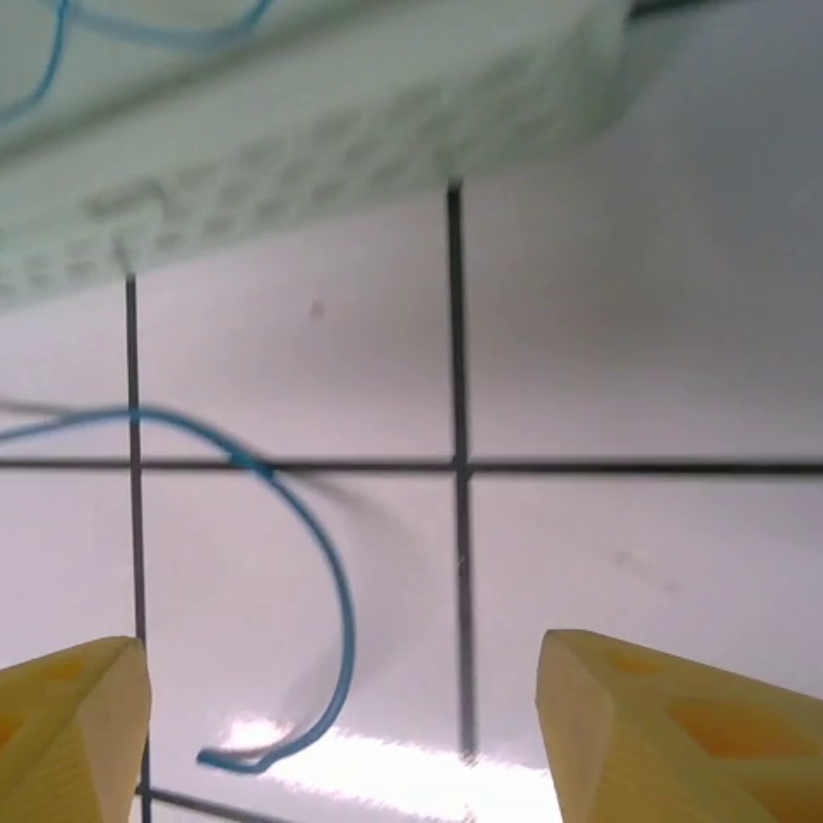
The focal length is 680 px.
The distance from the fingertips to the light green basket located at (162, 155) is eight centimetres.
